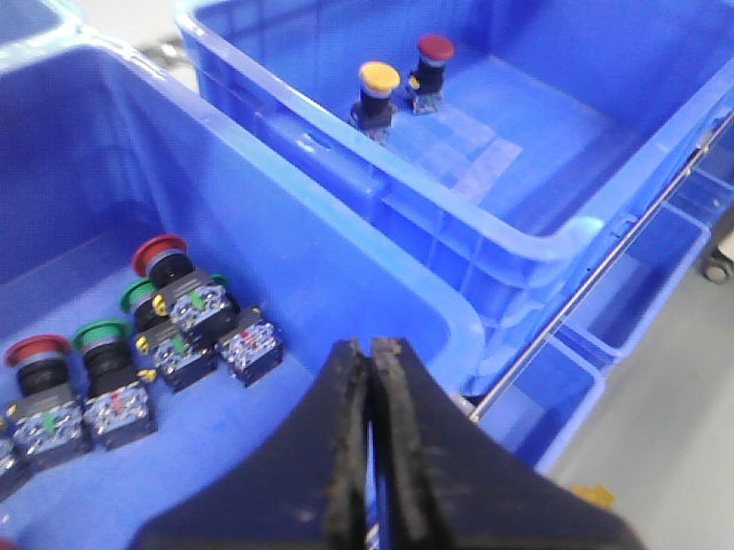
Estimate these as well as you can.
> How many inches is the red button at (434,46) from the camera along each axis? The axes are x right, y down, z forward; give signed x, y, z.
(2.7, -8.2, 22.8)
